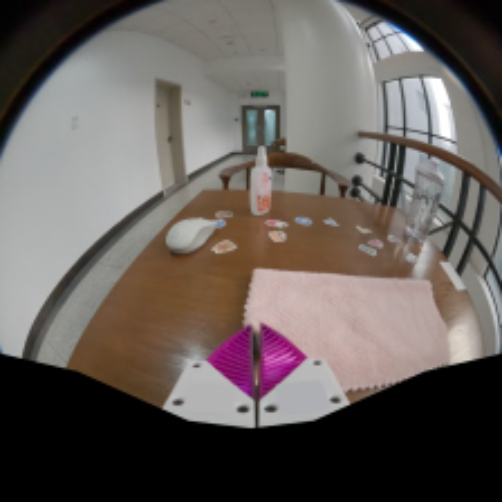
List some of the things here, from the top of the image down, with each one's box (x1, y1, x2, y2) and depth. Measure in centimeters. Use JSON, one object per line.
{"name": "clear plastic bottle", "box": [251, 146, 271, 215], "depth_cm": 39.1}
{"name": "wooden chair", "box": [220, 152, 350, 197], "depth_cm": 103.8}
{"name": "white computer mouse", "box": [166, 217, 217, 253], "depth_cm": 31.3}
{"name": "small sticker", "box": [269, 231, 287, 242], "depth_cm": 36.7}
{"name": "small sticker", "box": [211, 240, 238, 253], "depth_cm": 33.9}
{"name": "pink cloth", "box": [244, 269, 448, 392], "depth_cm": 17.4}

